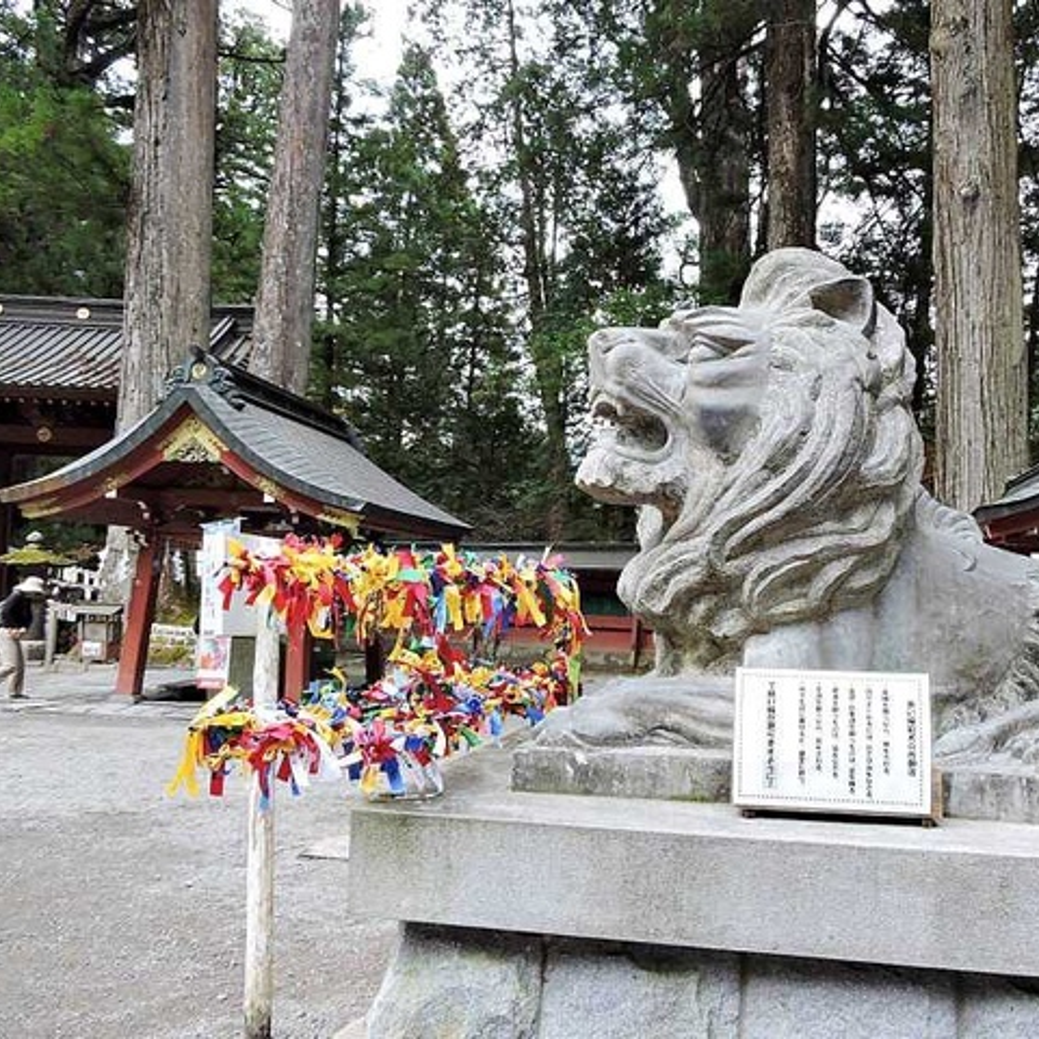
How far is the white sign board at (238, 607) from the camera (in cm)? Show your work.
Edge pixels: (241, 520), (220, 636)
True span ≈ 33.1 cm
Span in pixels = √((241 − 220)² + (636 − 520)²) = 118 px
Focal length ≈ 950 px
Distance from the camera = focal length × true span / span in pixels = 950 × 33.1 / 118 = 266.5 cm
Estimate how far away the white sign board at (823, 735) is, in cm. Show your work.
Edge pixels: (732, 744), (932, 744)
True span ≈ 37.9 cm
Span in pixels = 932 − 732 = 200 px
Distance from the camera = focal length × true span / span in pixels = 950 × 37.9 / 200 = 180.0 cm
